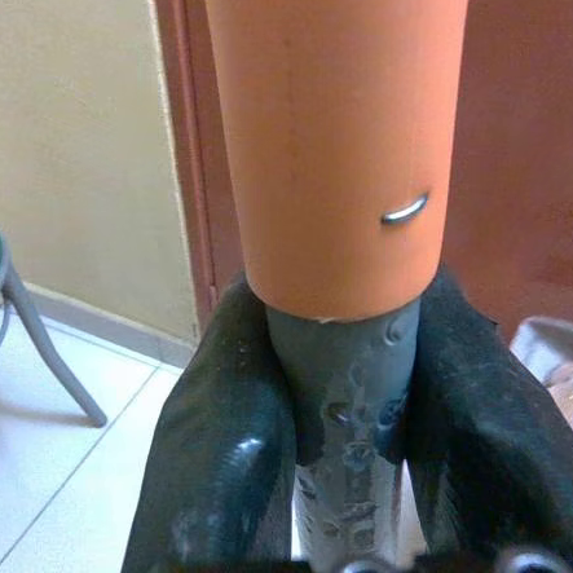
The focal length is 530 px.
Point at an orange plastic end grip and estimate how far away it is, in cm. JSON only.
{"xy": [338, 45], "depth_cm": 5.2}
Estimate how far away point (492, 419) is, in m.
0.058
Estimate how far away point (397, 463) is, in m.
0.076
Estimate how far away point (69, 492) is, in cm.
86.0
